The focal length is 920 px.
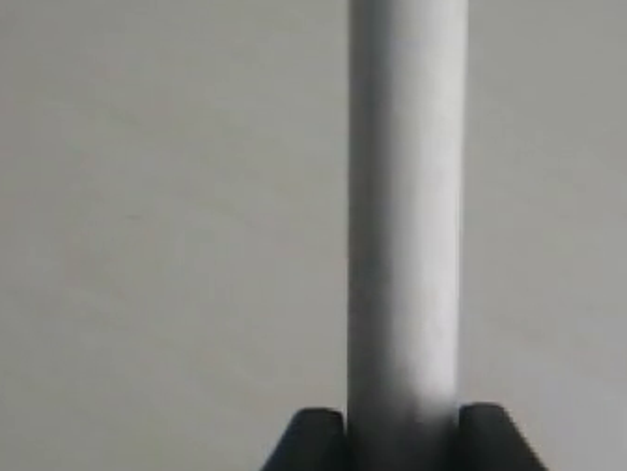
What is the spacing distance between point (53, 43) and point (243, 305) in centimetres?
11.7

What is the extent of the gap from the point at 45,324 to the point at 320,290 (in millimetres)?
98

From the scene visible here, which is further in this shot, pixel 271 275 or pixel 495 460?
pixel 271 275

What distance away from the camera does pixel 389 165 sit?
0.098 metres

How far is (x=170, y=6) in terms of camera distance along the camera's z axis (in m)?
0.354

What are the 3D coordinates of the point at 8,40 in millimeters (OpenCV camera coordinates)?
(-109, -70, 341)

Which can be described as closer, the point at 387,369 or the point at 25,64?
the point at 387,369

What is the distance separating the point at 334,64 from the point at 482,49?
6.4cm

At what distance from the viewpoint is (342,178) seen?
35.8 cm

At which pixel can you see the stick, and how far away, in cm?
[409,148], 9.7 cm

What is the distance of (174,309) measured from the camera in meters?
0.340

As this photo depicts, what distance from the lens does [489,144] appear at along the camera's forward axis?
1.219 ft

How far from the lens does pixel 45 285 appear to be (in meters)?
0.333

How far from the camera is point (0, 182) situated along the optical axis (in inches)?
13.17

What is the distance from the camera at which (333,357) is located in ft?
1.142

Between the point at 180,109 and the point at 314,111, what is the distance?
0.051m

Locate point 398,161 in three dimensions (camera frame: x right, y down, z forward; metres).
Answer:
(0.009, -0.008, 0.098)
